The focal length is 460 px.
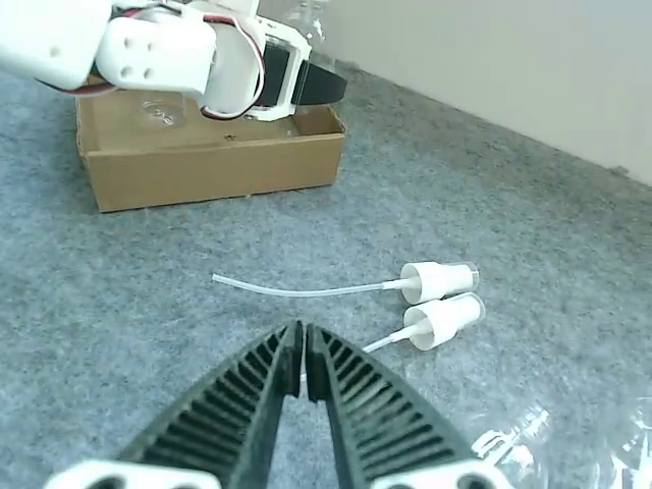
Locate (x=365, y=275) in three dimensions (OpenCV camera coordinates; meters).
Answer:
(0.016, 0.018, 0.267)

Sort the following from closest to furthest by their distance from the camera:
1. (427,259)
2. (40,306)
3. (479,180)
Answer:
(40,306) → (427,259) → (479,180)

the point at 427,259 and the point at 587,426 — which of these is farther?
the point at 427,259

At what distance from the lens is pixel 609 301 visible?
0.934 feet

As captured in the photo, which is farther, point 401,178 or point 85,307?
point 401,178

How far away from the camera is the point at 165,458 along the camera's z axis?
0.077m

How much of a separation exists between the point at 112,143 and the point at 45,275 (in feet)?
0.384

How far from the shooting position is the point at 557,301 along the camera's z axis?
0.911 ft

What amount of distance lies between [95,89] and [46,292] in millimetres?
105

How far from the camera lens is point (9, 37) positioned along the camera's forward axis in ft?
0.499

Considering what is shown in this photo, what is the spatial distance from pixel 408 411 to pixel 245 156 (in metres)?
0.212

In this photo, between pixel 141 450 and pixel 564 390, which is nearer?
pixel 141 450

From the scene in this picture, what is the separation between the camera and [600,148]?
398mm

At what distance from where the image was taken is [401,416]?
92mm

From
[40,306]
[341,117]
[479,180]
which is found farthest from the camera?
[341,117]

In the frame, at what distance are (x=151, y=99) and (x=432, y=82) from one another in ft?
0.830

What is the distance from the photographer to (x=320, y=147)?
0.291m

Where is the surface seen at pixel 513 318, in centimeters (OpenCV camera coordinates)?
(10.1, 4.2, 26.2)

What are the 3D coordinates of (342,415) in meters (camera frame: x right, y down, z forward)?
(0.001, 0.034, 0.093)

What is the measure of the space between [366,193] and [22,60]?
0.692ft

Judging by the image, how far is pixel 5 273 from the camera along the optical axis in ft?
0.752

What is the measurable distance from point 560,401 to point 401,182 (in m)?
0.178

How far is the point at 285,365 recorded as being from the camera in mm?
115
